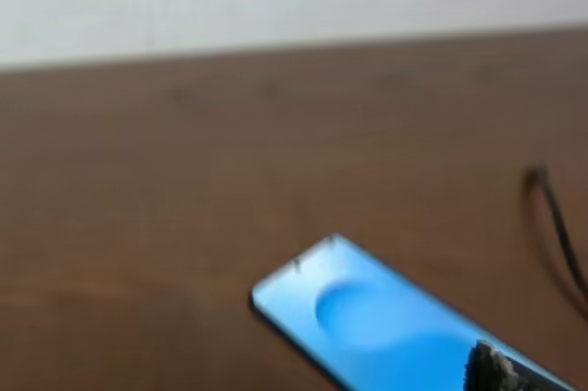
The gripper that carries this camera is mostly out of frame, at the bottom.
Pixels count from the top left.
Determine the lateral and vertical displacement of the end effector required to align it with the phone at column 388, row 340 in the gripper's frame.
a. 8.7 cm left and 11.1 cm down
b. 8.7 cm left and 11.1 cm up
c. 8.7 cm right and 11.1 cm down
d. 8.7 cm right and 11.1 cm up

c. 8.7 cm right and 11.1 cm down

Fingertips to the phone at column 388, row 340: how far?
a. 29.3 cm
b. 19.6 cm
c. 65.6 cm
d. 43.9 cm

b. 19.6 cm

